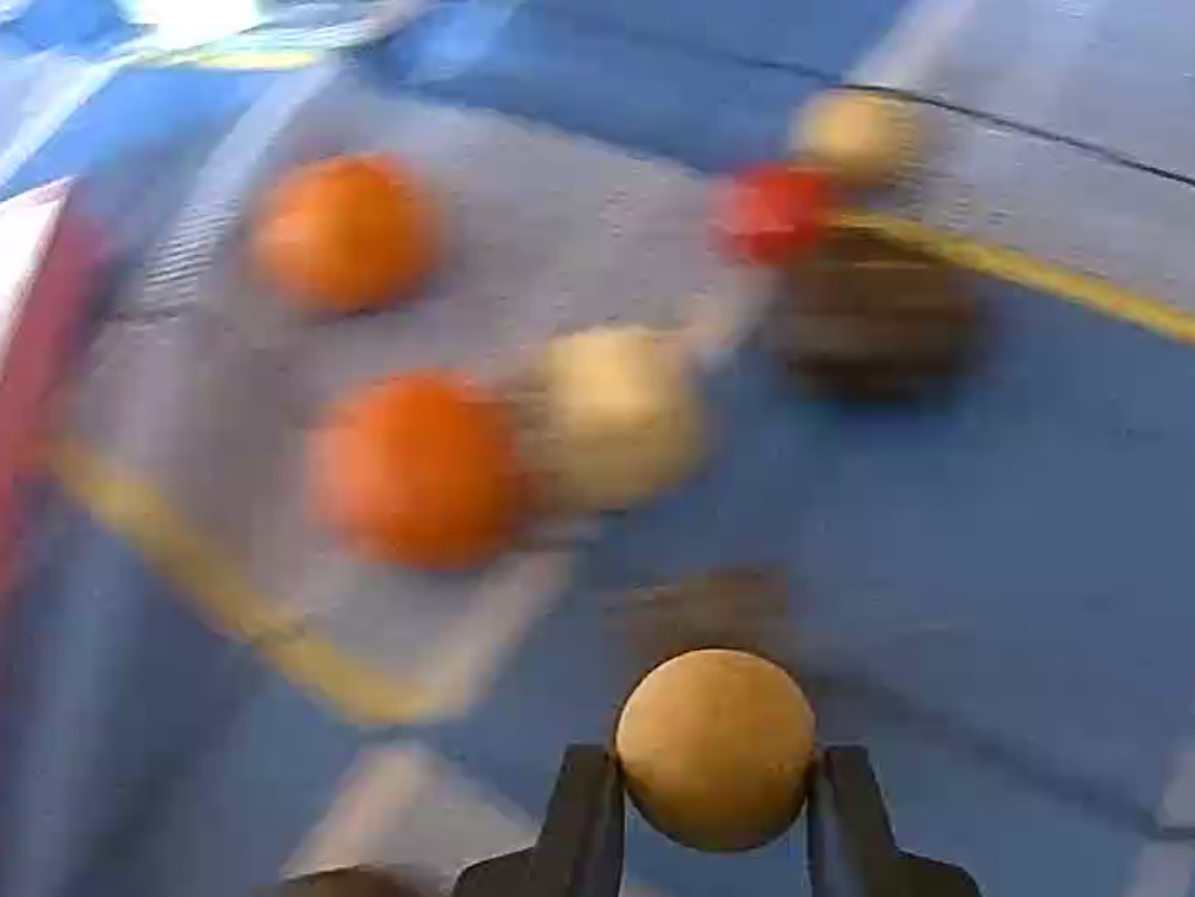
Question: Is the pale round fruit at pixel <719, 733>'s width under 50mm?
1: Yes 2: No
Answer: 1: Yes

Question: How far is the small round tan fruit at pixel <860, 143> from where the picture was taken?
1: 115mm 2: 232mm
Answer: 2: 232mm

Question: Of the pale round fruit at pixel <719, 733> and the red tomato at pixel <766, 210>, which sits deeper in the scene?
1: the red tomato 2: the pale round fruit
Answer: 1: the red tomato

